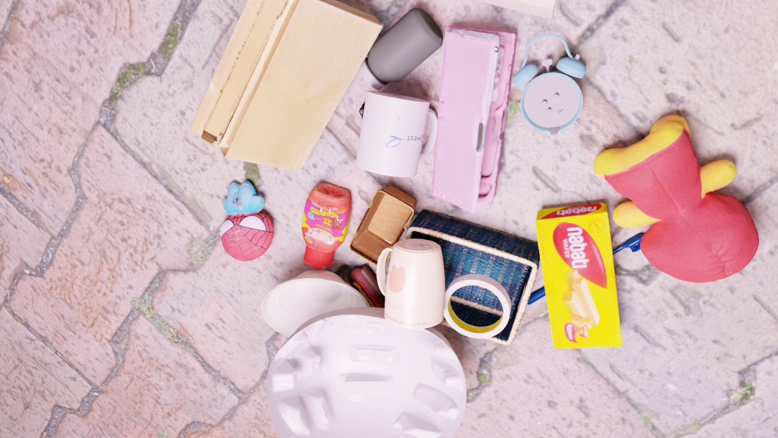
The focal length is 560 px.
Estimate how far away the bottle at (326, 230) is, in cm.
87.3
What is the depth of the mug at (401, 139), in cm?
74.5
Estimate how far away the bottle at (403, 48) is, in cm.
72.5
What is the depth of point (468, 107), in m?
0.685
